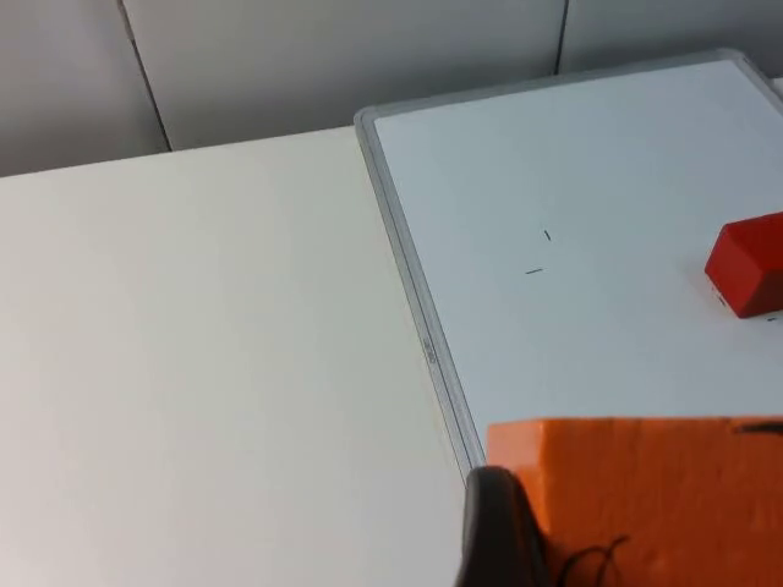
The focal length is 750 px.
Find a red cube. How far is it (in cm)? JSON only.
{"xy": [749, 264], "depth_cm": 51.0}
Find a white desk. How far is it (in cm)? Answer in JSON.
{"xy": [209, 356], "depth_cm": 54.2}
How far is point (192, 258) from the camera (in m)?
0.606
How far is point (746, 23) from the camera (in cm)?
76.3
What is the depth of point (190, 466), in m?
0.485
